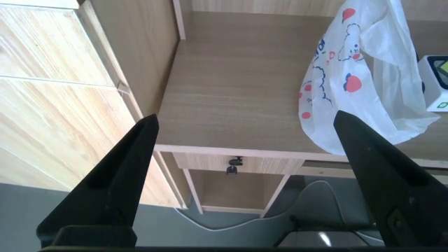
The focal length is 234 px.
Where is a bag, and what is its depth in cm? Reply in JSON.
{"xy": [364, 77], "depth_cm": 36.2}
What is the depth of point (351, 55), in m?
0.38
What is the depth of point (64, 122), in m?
0.50
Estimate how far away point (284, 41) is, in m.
0.64
